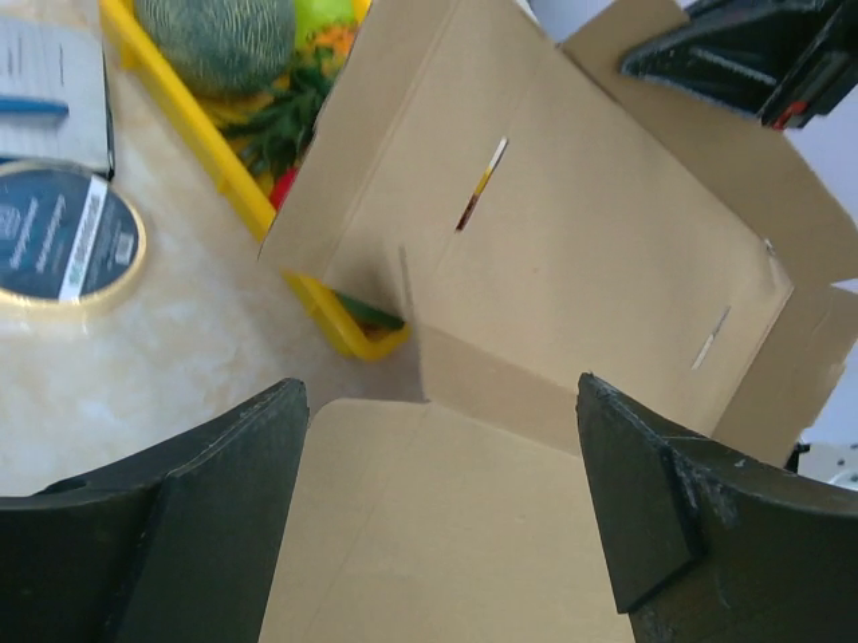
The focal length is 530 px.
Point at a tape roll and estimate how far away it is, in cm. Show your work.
Position in the image: (73, 237)
Edge pixels: (73, 168), (73, 319)
Size in the image = 319 − 168 = 151 px
Real size ≈ 10.2 cm
Distance = focal length × real size ÷ size in the image = 530 × 10.2 ÷ 151 = 35.8 cm
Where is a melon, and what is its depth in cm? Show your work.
Position in the image: (228, 47)
Edge pixels: (158, 48), (292, 48)
Size in the image = 292 − 158 = 134 px
Real size ≈ 9.9 cm
Distance = focal length × real size ÷ size in the image = 530 × 9.9 ÷ 134 = 39.2 cm
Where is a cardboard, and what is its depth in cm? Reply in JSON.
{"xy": [650, 244], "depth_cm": 36.7}
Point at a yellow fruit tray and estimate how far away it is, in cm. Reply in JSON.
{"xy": [358, 342], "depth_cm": 39.4}
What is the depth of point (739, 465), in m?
0.08
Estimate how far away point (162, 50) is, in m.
0.39
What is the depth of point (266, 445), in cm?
11.5
